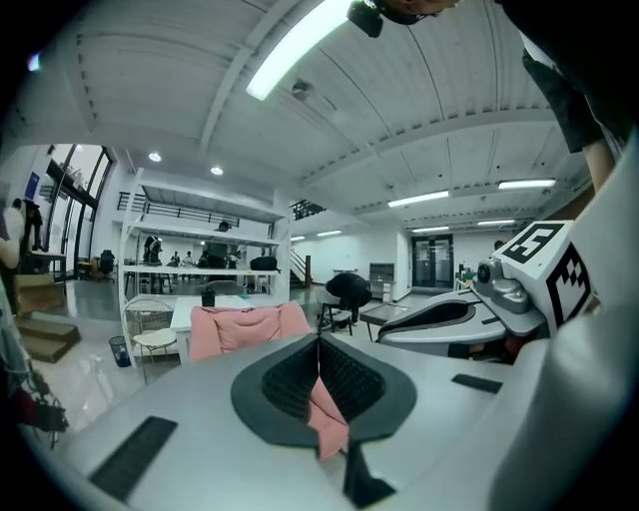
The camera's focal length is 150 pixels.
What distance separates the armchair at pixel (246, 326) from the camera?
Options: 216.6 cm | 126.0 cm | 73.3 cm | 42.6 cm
73.3 cm
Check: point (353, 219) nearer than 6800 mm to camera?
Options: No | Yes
Yes
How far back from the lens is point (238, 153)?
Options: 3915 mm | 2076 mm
2076 mm
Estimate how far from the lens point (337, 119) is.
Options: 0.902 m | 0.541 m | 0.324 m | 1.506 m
1.506 m
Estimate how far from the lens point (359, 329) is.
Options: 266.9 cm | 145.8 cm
266.9 cm
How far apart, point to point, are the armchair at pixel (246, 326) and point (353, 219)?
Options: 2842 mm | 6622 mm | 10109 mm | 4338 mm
4338 mm
